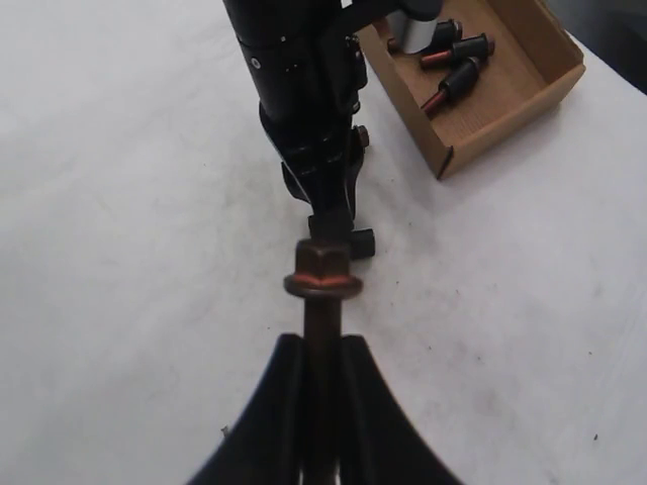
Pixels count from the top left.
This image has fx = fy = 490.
<question>Depth reading at point (618, 221)?
Options: 0.136 m | 0.586 m | 0.221 m | 0.360 m</question>
<answer>0.360 m</answer>
<question>how far is it point (381, 303) to point (443, 180)
Options: 0.053 m | 0.097 m</question>
<answer>0.097 m</answer>
<question>Checking: how far is the held bolt at (321, 272) from my camera right now?
Options: 0.016 m | 0.030 m | 0.059 m | 0.116 m</question>
<answer>0.116 m</answer>
